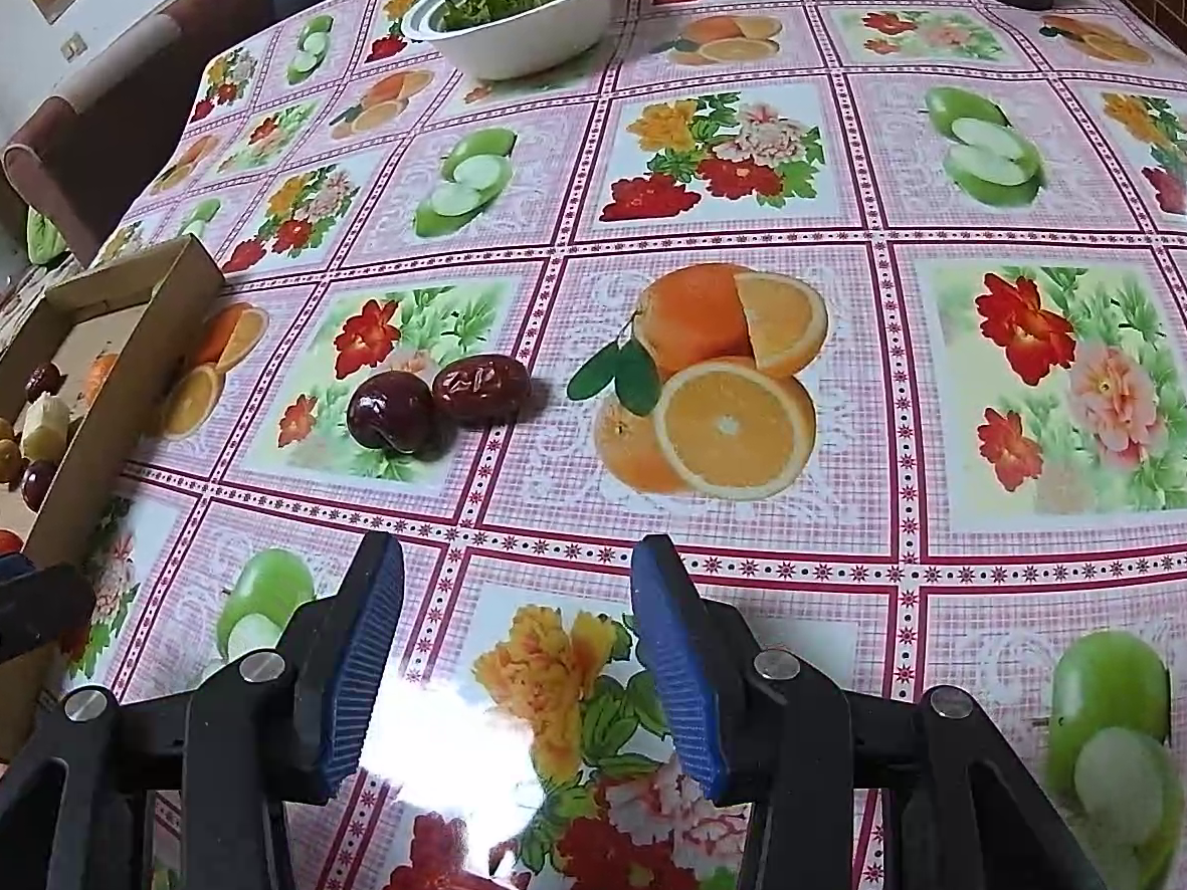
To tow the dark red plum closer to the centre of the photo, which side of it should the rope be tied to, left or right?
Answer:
Right.
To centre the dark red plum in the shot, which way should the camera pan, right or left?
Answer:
Left.
